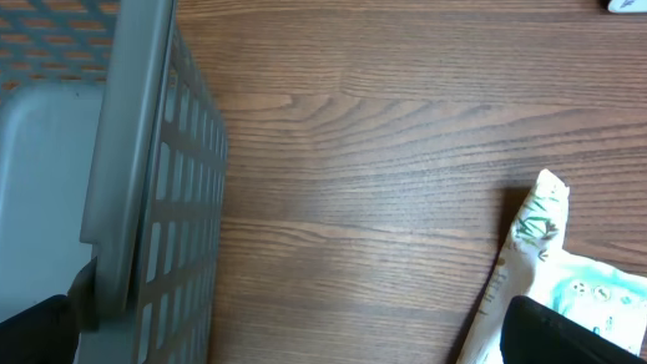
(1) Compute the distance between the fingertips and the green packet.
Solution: 345mm
